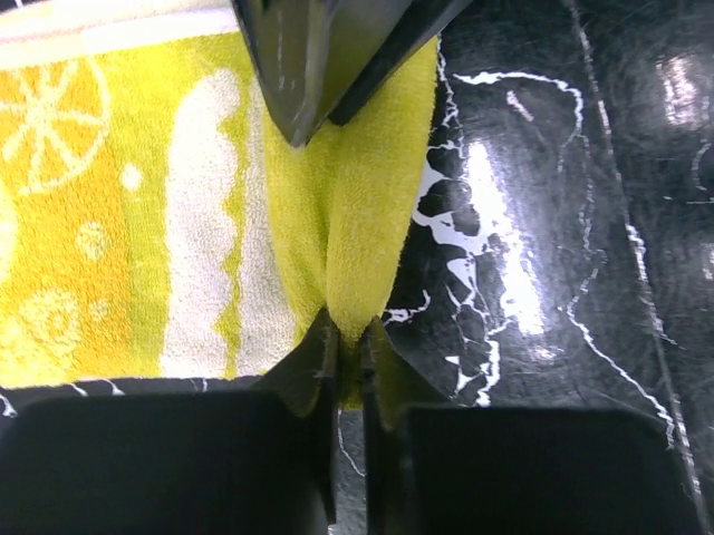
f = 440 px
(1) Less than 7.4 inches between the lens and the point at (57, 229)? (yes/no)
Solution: yes
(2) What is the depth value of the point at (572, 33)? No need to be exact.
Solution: approx. 5 inches
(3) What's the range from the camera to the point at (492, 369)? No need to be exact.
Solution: approx. 6 inches
